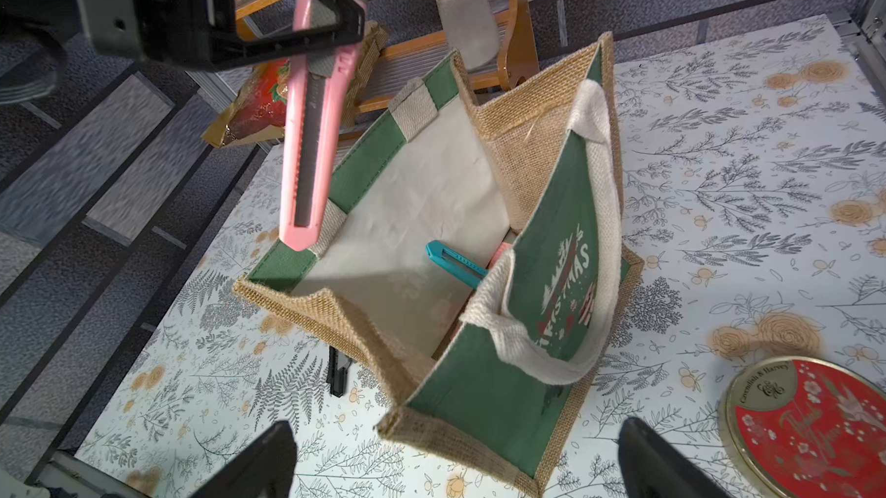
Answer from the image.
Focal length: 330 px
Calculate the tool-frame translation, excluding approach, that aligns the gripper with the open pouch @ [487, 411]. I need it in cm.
Shift 1.8 centimeters to the right and 7.5 centimeters down.
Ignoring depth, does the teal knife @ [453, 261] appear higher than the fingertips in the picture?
Yep.
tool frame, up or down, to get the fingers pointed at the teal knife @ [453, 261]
In the gripper's frame, pointing straight at the teal knife @ [453, 261] requires the gripper to move down.
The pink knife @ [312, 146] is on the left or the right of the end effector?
The pink knife @ [312, 146]? left.
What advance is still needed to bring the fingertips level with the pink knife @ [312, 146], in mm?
The pink knife @ [312, 146]: 137 millimeters.
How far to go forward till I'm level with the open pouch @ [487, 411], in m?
0.069 meters along the approach axis.
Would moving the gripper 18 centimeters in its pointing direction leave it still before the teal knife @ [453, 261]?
yep
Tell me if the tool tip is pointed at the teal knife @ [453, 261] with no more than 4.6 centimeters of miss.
nope
